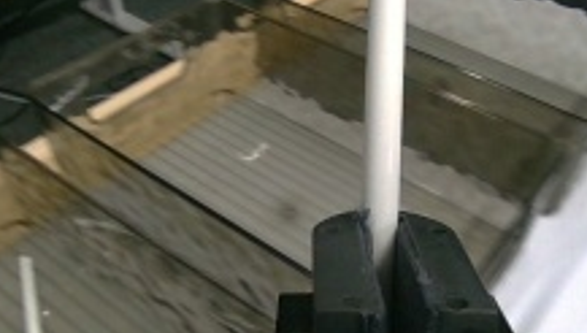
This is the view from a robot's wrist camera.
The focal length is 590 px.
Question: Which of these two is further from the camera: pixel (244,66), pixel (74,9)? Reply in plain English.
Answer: The farther one is pixel (74,9).

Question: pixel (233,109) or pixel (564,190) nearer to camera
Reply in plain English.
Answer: Pixel (564,190) is closer.

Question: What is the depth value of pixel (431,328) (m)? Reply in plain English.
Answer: 0.075 meters or so.

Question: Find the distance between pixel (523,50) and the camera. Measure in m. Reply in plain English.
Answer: I'd say 0.483 meters.

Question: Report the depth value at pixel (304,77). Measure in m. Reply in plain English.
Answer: 0.416 meters from the camera.

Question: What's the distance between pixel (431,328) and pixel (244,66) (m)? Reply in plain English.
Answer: They're about 0.393 meters apart.

